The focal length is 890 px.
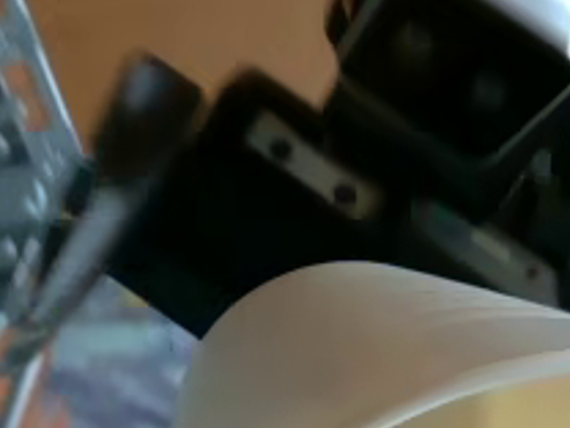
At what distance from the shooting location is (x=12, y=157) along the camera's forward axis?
0.67m

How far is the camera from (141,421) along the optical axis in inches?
42.95

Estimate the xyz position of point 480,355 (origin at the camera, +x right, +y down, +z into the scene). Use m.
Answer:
(0.017, 0.013, 0.083)

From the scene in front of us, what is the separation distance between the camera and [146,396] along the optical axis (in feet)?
3.53

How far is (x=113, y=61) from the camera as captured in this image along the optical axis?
88.8cm

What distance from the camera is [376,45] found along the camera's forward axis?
20.0 cm

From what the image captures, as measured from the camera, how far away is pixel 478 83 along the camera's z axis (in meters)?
0.20

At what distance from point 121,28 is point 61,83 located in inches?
3.40

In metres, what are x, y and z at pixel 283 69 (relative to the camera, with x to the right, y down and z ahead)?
(-0.006, -0.141, 0.899)

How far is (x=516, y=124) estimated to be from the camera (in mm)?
199

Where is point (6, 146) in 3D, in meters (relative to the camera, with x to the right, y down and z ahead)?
(-0.214, -0.052, 0.664)

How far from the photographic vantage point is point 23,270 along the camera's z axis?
63.4 cm

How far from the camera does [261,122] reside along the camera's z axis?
9.22 inches
